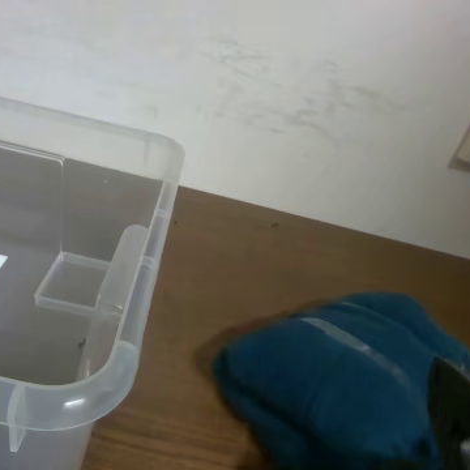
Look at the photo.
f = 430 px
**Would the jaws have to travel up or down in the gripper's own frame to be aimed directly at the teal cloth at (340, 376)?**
Go down.

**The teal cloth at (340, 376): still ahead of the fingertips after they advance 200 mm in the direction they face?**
No

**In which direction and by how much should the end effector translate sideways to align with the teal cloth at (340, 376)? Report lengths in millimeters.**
Around 91 mm to the right.

